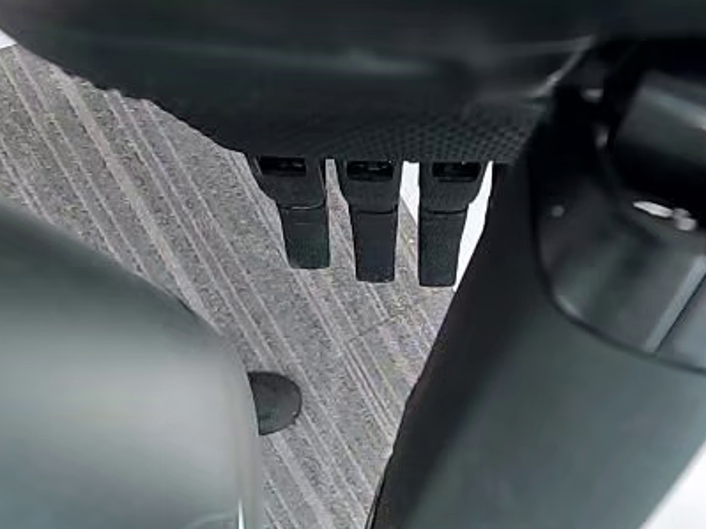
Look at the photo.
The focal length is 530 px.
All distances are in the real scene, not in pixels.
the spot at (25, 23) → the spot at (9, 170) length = 62.5 centimeters
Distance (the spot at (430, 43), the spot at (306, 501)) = 58.4 centimeters
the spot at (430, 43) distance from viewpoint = 4.9 centimeters
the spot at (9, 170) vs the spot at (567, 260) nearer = the spot at (567, 260)
